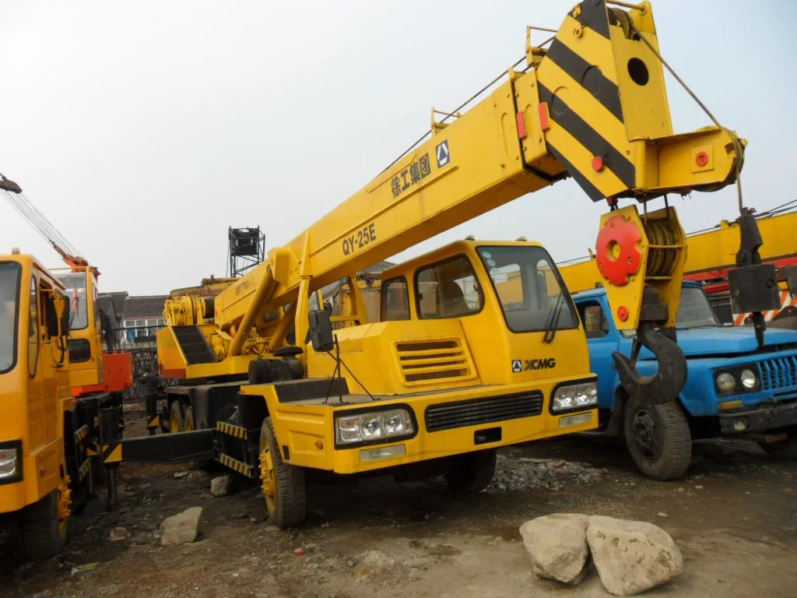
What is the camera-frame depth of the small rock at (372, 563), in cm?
383.0
